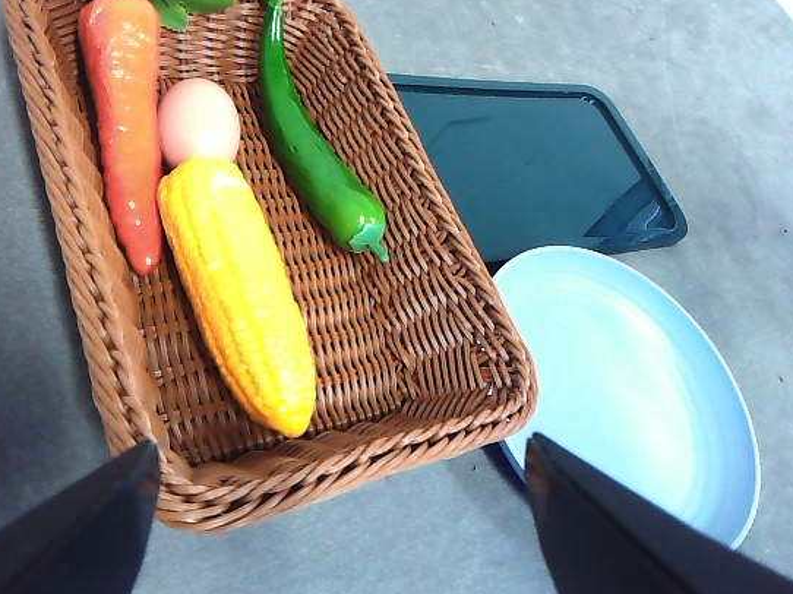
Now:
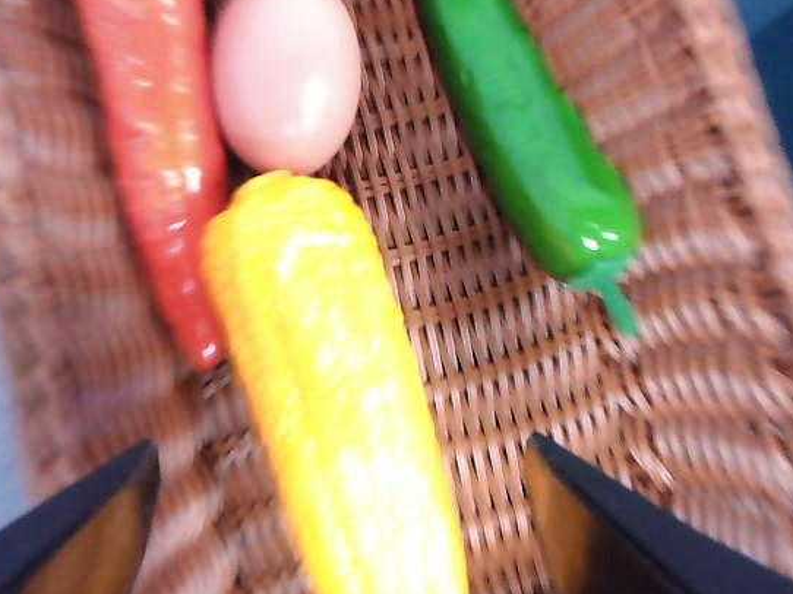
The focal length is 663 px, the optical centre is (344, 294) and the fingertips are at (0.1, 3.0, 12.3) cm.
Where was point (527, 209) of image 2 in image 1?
[329, 207]
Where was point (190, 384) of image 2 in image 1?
[130, 291]
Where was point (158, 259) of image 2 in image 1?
[124, 204]
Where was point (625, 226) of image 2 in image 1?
[378, 212]
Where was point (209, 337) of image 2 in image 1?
[148, 253]
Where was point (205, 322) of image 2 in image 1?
[146, 245]
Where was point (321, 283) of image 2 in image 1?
[233, 202]
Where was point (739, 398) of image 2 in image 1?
[442, 300]
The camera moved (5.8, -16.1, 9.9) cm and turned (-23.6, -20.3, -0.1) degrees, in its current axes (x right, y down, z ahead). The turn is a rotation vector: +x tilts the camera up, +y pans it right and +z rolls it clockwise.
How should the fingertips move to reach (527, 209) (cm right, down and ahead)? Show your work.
Same point in image 1: (329, 207)
Lens distortion: small
With the camera's turn undone = (329, 207) rotated by (23.6, 20.3, 0.1) degrees = (595, -125)
Disparity in y = -125 - 209 = -334 px
Pixels from centre = -125 - 294 = -419 px
Depth = (focal length * move down - pixels from centre * move ahead) / disparity = (663 * (-16.1) - (-419) * 9.9) / (-334) = (-10674.3 - (-4148.1)) / (-334) = -6526.2 / (-334) = 19.5 cm
Right of the camera = (x - centre x) * depth / focal length = (527 - 344) * 19.5 / 663 = 5.4 cm
Down from the camera = (y - centre y) * depth / focal length = (209 - 294) * 19.5 / 663 = -2.5 cm
Offset = (right, down, depth) - fingertips = (5.4, -2.5, 19.5) - (0.1, 3.0, 12.3) = (5.3, -5.5, 7.2) cm
Would the fingertips close on that exact spot? no
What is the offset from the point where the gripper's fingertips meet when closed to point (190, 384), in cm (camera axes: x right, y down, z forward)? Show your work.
Same point in image 1: (130, 291)
Lens distortion: small
With the camera's turn undone = (130, 291) rotated by (23.6, 20.3, 0.1) degrees = (368, 5)
Disparity in y = 5 - 384 = -379 px
Pixels from centre = 5 - 294 = -289 px
Depth = (focal length * move down - pixels from centre * move ahead) / disparity = (663 * (-16.1) - (-289) * 9.9) / (-379) = (-10674.3 - (-2861.1)) / (-379) = -7813.2 / (-379) = 20.6 cm
Right of the camera = (x - centre x) * depth / focal length = (190 - 344) * 20.6 / 663 = -4.8 cm
Down from the camera = (y - centre y) * depth / focal length = (384 - 294) * 20.6 / 663 = 2.8 cm
Offset = (right, down, depth) - fingertips = (-4.8, 2.8, 20.6) - (0.1, 3.0, 12.3) = (-4.9, -0.2, 8.3) cm
Would the fingertips close on that exact spot? no
